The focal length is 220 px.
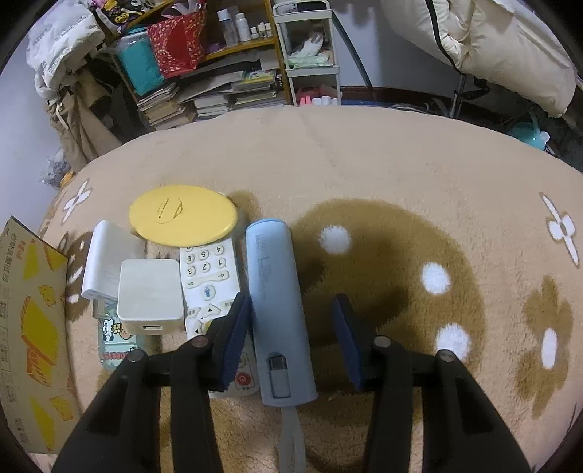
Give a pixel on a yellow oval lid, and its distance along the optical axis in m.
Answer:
(182, 215), 0.157 m

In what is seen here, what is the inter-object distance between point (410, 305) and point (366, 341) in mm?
62

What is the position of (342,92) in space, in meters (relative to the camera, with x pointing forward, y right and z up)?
(0.959, 0.272, 0.774)

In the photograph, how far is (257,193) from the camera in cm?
18.0

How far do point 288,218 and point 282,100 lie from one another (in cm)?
87.3

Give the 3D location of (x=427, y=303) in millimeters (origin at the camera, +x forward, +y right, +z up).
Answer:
(115, 84, -38)

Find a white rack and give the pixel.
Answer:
[310,47]

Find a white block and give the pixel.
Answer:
[106,258]

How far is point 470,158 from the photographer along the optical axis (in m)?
0.17

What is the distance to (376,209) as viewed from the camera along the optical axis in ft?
0.50

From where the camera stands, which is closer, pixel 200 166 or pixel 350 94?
pixel 200 166

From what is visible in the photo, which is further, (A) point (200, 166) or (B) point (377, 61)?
(B) point (377, 61)

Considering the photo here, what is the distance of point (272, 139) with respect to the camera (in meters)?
0.21

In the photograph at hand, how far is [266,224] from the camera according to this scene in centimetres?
13.7

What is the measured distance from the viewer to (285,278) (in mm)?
121

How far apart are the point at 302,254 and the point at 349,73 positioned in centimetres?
114.8

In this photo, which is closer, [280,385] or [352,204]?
[280,385]

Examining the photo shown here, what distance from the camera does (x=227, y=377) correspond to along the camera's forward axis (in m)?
0.07

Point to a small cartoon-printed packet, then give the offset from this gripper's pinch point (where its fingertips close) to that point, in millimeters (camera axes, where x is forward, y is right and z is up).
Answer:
(115, 338), offset (-13, -129, -35)

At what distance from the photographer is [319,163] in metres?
0.19

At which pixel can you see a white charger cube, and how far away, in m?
(149, 295), 0.118 m

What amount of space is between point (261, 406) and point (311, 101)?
1.00 metres
